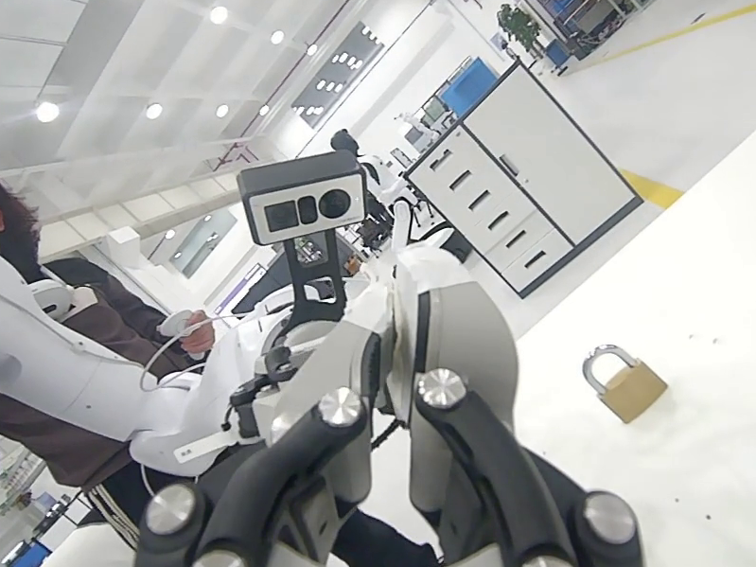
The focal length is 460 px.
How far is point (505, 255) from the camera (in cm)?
207.3
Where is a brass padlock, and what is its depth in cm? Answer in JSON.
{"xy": [635, 386], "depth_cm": 34.3}
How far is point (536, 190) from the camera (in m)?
1.99
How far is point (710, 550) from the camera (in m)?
0.24
